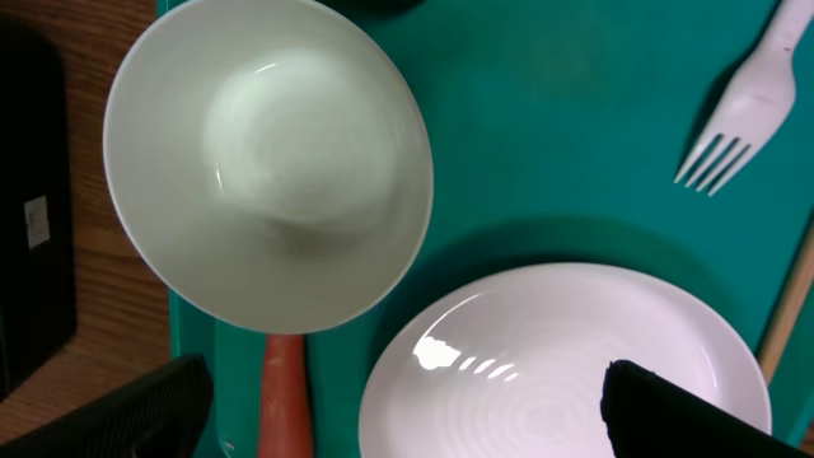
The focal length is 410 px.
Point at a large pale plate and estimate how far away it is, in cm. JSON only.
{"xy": [485, 388], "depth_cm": 20.9}
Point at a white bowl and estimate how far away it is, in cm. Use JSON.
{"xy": [270, 160], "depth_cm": 18.5}
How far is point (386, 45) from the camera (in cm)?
17.0
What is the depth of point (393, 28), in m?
0.168
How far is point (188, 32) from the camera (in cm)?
13.6
